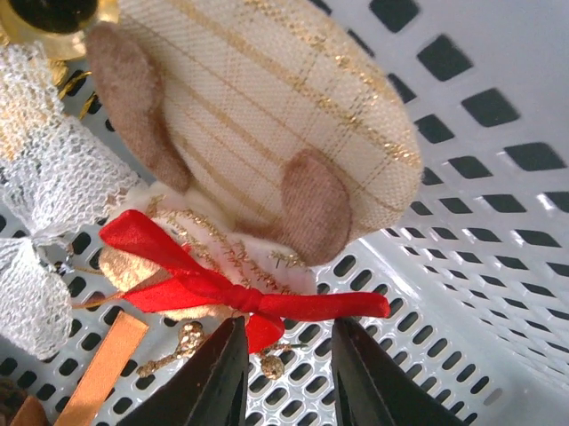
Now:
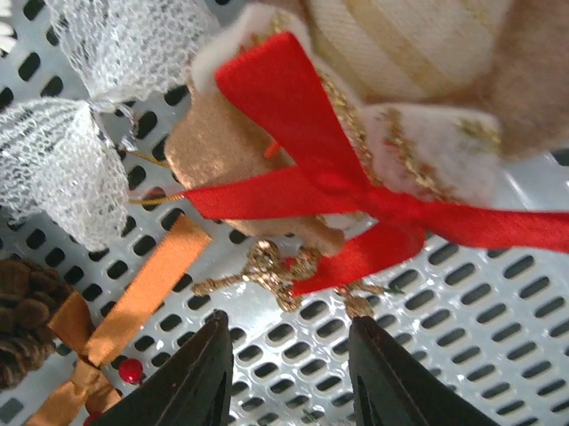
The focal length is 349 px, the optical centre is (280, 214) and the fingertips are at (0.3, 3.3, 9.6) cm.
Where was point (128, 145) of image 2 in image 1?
[66, 270]
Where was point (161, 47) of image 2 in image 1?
[86, 193]
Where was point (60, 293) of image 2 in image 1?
[15, 399]
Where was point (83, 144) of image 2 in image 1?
[28, 270]
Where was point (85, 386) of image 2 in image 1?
out of view
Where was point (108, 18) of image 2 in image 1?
[41, 174]
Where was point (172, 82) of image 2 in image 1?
[97, 217]
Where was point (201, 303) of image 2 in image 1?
[148, 383]
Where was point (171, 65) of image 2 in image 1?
[95, 205]
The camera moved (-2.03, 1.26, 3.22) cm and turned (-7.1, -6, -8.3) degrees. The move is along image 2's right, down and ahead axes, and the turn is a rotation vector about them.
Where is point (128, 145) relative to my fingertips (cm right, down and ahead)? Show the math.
Same point in image 1: (66, 270)
Lens distortion: small
Corrected for the turn = (66, 270) rotated by (7.1, 6, 8.3) degrees = (112, 198)
Disparity in y = 198 - 145 = 53 px
Pixels from centre = 198 - 214 = -16 px
Depth = (focal length * move down - pixels from centre * move ahead) / disparity = (349 * 1.26 - (-16) * 3.22) / 53 = (439.74 - (-51.52)) / 53 = 491.26 / 53 = 9.3 cm
Right of the camera = (x - centre x) * depth / focal length = (128 - 280) * 9.3 / 349 = -4.1 cm
Down from the camera = (y - centre y) * depth / focal length = (145 - 214) * 9.3 / 349 = -1.8 cm
Offset = (right, down, depth) - fingertips = (-4.1, -1.8, 9.3) - (0.3, 3.3, 9.6) = (-4.4, -5.1, -0.3) cm
If I closed now, would that point be between the fingertips? no
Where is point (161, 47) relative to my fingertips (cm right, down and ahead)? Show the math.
Same point in image 1: (86, 193)
Lens distortion: small
Corrected for the turn = (86, 193) rotated by (7.1, 6, 8.3) degrees = (136, 127)
Disparity in y = 127 - 47 = 80 px
Pixels from centre = 127 - 214 = -87 px
Depth = (focal length * move down - pixels from centre * move ahead) / disparity = (349 * 1.26 - (-87) * 3.22) / 80 = (439.74 - (-280.14)) / 80 = 719.88 / 80 = 9.0 cm
Right of the camera = (x - centre x) * depth / focal length = (161 - 280) * 9.0 / 349 = -3.1 cm
Down from the camera = (y - centre y) * depth / focal length = (47 - 214) * 9.0 / 349 = -4.3 cm
Offset = (right, down, depth) - fingertips = (-3.1, -4.3, 9.0) - (0.3, 3.3, 9.6) = (-3.4, -7.6, -0.6) cm
If I closed now, would that point be between the fingertips? no
